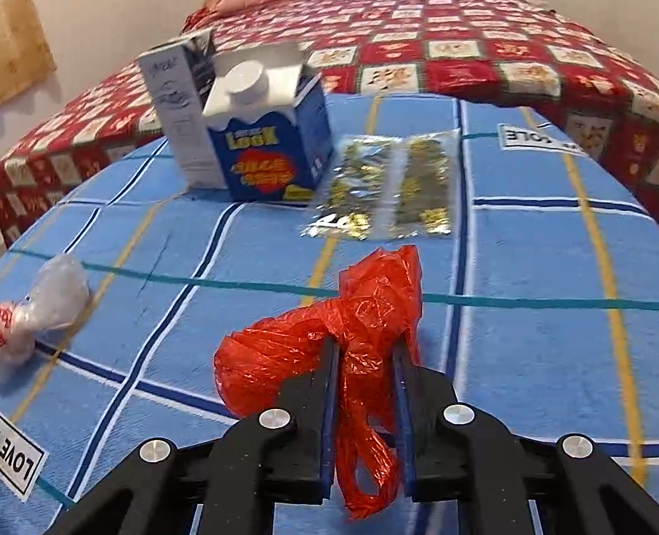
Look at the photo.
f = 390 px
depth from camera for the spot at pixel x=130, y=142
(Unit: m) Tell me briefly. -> Depth: 0.602 m.
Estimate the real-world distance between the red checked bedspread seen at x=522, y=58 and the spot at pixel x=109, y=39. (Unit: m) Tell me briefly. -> Approximately 2.587 m.
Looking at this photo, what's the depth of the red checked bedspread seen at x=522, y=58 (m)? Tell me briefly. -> 0.449 m or so.
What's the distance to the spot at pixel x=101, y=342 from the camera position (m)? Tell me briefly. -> 0.213 m from the camera.
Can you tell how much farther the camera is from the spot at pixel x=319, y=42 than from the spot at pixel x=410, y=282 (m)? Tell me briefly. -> The spot at pixel x=319, y=42 sits 0.514 m further back.
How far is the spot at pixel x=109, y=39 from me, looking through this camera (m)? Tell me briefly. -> Estimated at 1.954 m.
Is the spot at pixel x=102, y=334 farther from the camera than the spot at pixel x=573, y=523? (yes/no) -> Yes.
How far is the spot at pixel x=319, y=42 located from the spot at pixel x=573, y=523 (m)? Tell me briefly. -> Around 0.756 m, point to point.
